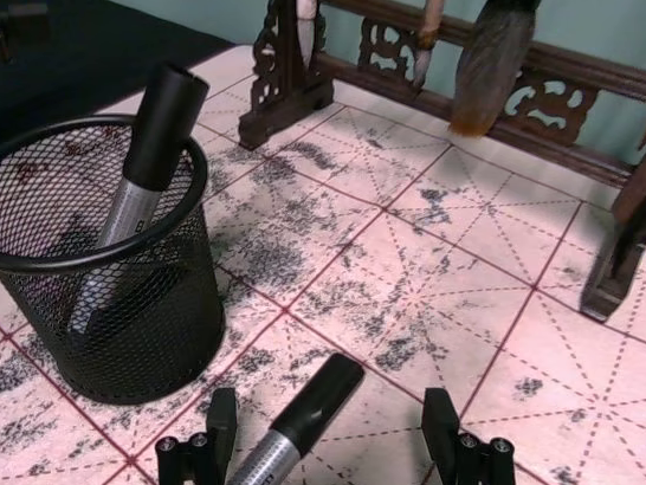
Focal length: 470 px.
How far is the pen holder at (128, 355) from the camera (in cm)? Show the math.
Real size ~ 12.7 cm
Edge pixels: (28, 134), (210, 360)
Apparent size = sqrt((210 - 28)**2 + (360 - 134)**2) = 290 px
Depth = focal length * real size / apparent size = 470 * 12.7 / 290 = 20.6 cm
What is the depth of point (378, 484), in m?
0.19
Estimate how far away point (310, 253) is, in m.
0.28
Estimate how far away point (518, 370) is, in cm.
22.6
